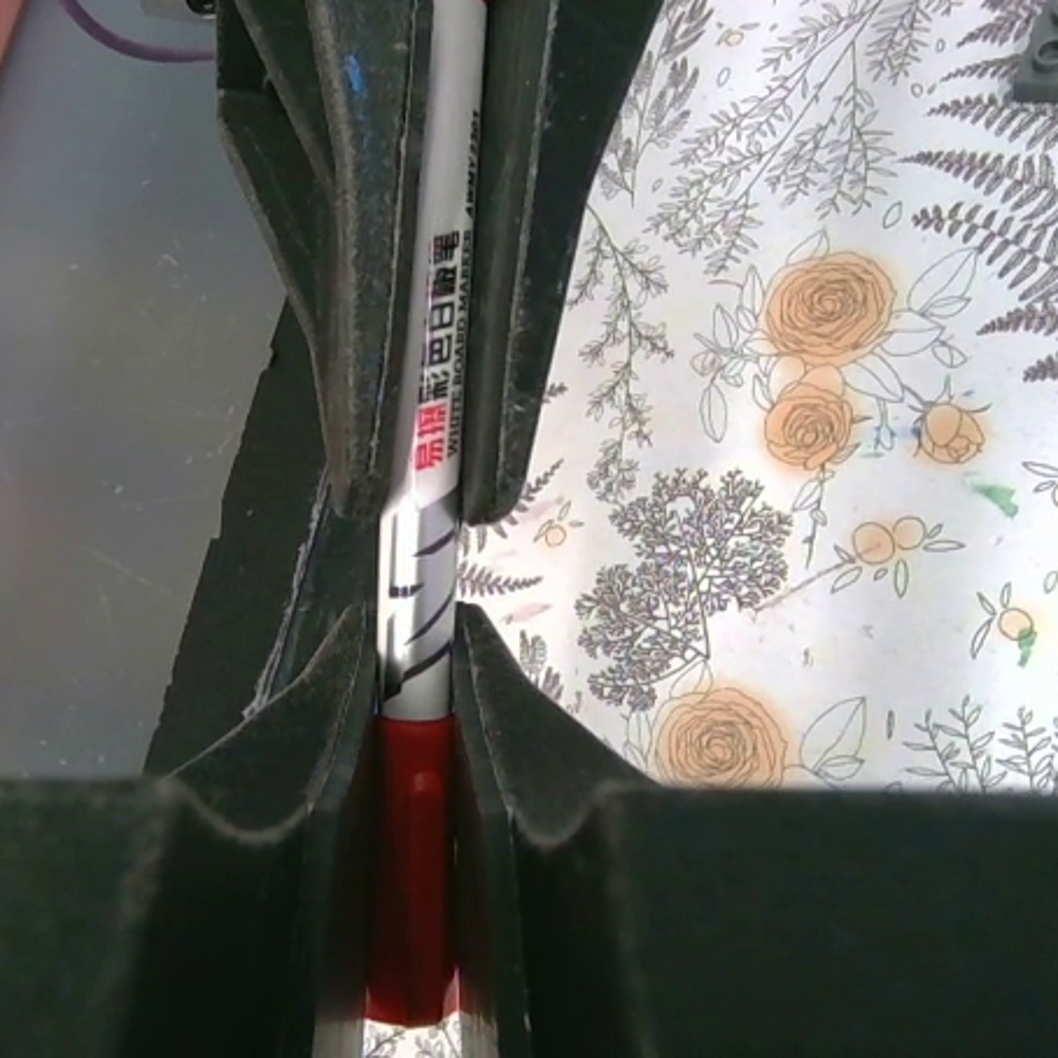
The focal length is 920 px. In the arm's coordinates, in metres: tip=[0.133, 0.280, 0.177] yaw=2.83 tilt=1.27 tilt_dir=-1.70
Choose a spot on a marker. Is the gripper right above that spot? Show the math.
Marker: pixel (418, 532)
Going straight down, the gripper lands at: (678, 729)
Gap right in the picture ~ 0.018 m (measured in the arm's xy plane; from this camera angle, the point appears left of the landing spot)
Gap up in the picture ~ 0.004 m
Picture right, in the arm's axes = (cos(yaw), sin(yaw)) = (cos(2.83), sin(2.83)) = (-0.952, 0.307)
Picture up, in the arm's axes = (-sin(yaw), cos(yaw)) = (-0.307, -0.952)
Move = gap right * picture right + gap up * picture up = 0.018 * (-0.952, 0.307) + 0.004 * (-0.307, -0.952) = (-0.018, 0.002) m
Goal = tip + move = (0.133, 0.280) + (-0.018, 0.002) = (0.115, 0.282) m
Distance to move = sqrt((-0.018)**2 + 0.002**2) = 0.018 m
Lined up (within 0.02 m)? 0.018 < 0.02, so yes
